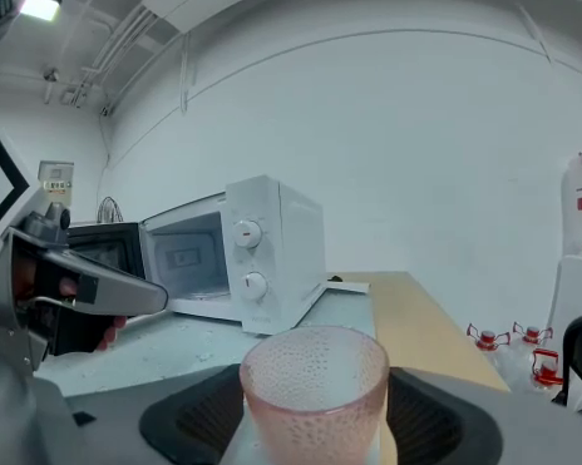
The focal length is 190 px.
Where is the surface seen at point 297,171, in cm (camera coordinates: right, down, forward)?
(3.1, -30.8, 95.4)

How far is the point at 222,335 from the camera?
30.6cm

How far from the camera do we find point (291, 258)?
0.301 m

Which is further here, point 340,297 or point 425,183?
point 425,183

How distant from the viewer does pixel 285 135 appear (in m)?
0.986

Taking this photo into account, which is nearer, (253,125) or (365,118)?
(365,118)

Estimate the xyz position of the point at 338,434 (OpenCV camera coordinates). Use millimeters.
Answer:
(16, 76, 46)

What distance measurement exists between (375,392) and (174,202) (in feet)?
5.244

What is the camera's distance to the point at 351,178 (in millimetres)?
846

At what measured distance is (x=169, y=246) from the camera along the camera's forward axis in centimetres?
52.6

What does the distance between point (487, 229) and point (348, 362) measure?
3.167ft

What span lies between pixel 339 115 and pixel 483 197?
0.767m

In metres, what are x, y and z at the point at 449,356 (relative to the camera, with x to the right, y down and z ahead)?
(0.210, 0.158, 0.164)

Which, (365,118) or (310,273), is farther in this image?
(365,118)

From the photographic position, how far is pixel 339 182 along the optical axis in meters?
0.869

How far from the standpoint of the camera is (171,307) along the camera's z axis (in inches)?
16.33

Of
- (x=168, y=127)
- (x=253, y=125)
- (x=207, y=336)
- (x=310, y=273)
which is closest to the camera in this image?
(x=207, y=336)

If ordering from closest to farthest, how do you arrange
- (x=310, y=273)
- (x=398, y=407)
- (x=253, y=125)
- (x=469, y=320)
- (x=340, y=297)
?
(x=398, y=407) → (x=310, y=273) → (x=340, y=297) → (x=469, y=320) → (x=253, y=125)

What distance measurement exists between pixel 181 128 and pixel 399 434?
1.790m

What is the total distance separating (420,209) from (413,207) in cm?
3.5

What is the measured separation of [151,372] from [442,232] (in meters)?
0.999

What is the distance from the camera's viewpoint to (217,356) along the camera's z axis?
23.7cm

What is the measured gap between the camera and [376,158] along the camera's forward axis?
80.2cm
